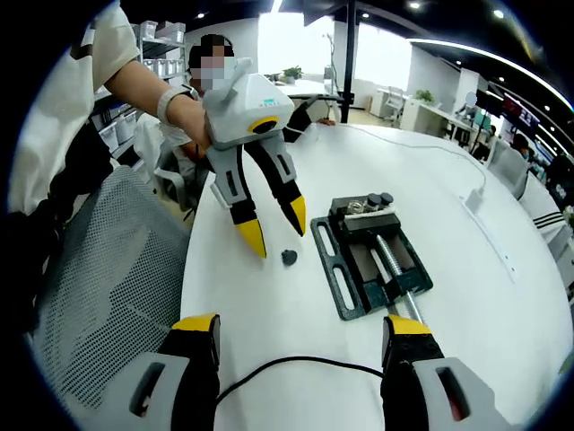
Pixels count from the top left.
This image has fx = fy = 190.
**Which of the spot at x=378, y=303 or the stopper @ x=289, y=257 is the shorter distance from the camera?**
The spot at x=378, y=303 is closer to the camera.

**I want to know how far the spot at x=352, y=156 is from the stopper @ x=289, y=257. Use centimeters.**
Straight line: 33.5 centimeters.

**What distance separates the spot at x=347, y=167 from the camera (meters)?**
Roughly 0.400 meters from the viewpoint.

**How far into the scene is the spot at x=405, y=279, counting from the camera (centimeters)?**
About 16.7 centimeters.

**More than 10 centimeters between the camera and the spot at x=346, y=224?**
Yes.

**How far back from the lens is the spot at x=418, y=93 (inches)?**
Looks like 99.5 inches.

